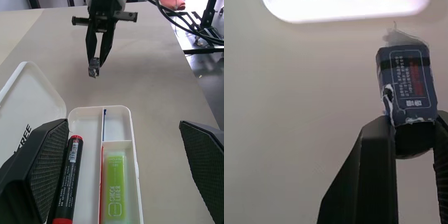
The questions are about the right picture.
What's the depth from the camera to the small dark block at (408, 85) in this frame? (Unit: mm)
Somewhere near 92 millimetres.
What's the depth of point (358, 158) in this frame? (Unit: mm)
Somewhere near 73 millimetres.
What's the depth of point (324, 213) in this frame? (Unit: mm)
Somewhere near 68 millimetres.
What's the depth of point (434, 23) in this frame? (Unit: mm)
Somewhere near 191 millimetres.
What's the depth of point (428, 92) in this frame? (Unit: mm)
Somewhere near 91 millimetres.
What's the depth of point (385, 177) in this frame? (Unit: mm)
Somewhere near 66 millimetres.
